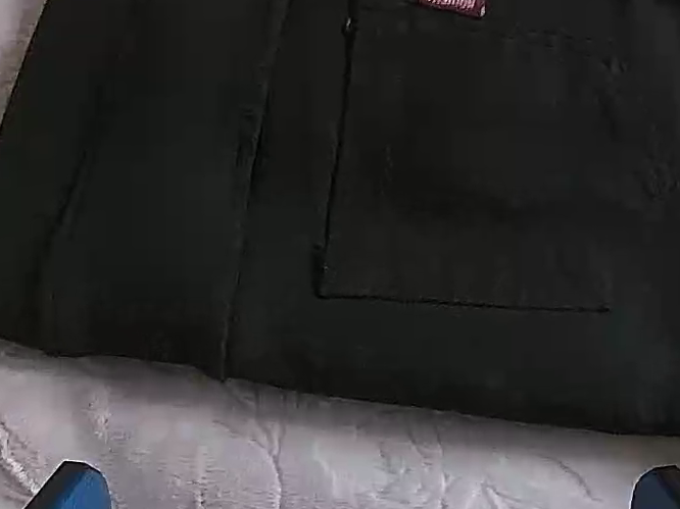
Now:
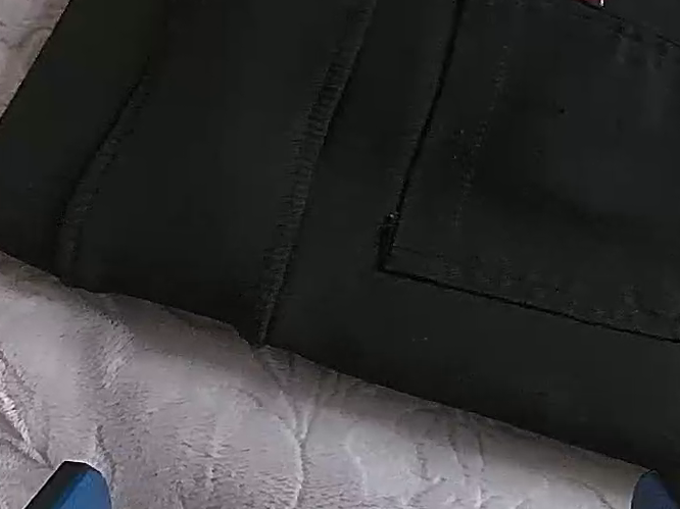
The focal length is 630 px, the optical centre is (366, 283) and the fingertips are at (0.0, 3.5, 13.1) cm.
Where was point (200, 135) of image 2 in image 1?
[138, 205]
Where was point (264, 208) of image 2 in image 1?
[206, 259]
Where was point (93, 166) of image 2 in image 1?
[51, 249]
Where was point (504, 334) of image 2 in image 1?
[437, 332]
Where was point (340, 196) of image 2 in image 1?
[272, 235]
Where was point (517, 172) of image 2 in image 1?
[425, 185]
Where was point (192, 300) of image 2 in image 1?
[160, 350]
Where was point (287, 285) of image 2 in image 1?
[237, 322]
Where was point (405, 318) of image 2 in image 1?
[345, 334]
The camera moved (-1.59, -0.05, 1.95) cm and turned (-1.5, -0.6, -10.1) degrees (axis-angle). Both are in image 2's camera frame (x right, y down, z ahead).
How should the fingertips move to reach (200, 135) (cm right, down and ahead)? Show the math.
In image 1: (138, 205)
Lens distortion: too large to triangulate
Depth ≈ 16.0 cm
Right of the camera ≈ -4.4 cm
Down from the camera ≈ -3.9 cm
From the fingertips = (right, down, depth) − fingertips = (-4.4, -3.9, 16.0) − (0.0, 3.5, 13.1) = (-4.4, -7.4, 2.9) cm
Is that point where the fingertips would close? no
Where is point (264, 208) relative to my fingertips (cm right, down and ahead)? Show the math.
In image 1: (206, 259)
Lens distortion: small
With the camera's turn undone = (206, 259) rotated by (1.5, 0.6, 10.1) degrees = (221, 216)
Parallax in x = 221 − 264 = -43 px
Pixels from centre = 221 − 366 = -145 px
Depth = (focal length × move right − pixels from centre × move ahead) ÷ parallax = (630 × (-1.59) − (-145) × 1.95) ÷ (-43) = (-1001.7 − (-282.75)) ÷ (-43) = -718.95 ÷ (-43) = 16.7 cm
Right of the camera = (x − centre x) × depth ÷ focal length = (264 − 366) × 16.7 ÷ 630 = -2.7 cm
Down from the camera = (y − centre y) × depth ÷ focal length = (208 − 283) × 16.7 ÷ 630 = -2.0 cm
From the fingertips = (right, down, depth) − fingertips = (-2.7, -2.0, 16.7) − (0.0, 3.5, 13.1) = (-2.7, -5.5, 3.6) cm
Is that point where the fingertips would close? no
